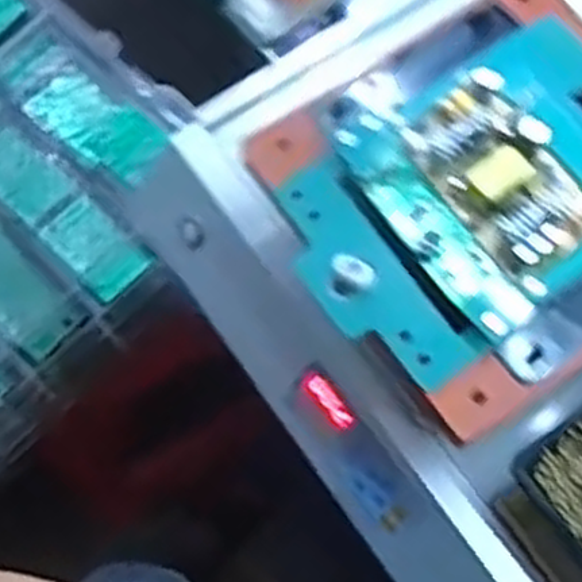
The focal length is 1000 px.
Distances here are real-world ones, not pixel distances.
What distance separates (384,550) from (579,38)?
0.299 meters

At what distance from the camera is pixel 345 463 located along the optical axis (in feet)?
1.838

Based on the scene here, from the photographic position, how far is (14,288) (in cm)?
92.5

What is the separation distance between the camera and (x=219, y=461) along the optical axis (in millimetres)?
1367

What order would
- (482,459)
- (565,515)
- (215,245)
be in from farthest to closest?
(215,245) > (482,459) > (565,515)

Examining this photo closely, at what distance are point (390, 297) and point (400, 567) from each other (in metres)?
0.150

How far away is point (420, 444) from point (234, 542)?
0.891 metres

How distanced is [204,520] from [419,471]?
88.6cm

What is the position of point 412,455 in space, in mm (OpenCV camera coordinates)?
(67, 90, 541)

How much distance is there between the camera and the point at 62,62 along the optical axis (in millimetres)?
1015

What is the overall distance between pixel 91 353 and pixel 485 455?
51.8 centimetres

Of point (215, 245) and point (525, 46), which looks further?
point (215, 245)

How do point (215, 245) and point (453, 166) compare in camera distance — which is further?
point (215, 245)

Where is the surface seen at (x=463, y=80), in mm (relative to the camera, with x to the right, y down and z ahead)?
(91, -110, 525)

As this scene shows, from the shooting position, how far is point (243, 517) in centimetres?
137.8

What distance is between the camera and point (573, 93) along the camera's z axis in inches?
20.91

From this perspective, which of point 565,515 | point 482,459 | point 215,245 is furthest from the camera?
point 215,245

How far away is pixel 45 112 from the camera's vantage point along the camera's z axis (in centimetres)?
100.8

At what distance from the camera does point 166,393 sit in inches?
52.54

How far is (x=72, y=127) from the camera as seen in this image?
1.000m

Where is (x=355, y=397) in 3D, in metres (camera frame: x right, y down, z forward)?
(0.037, 0.060, 0.560)

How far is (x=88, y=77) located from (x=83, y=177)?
10.6cm
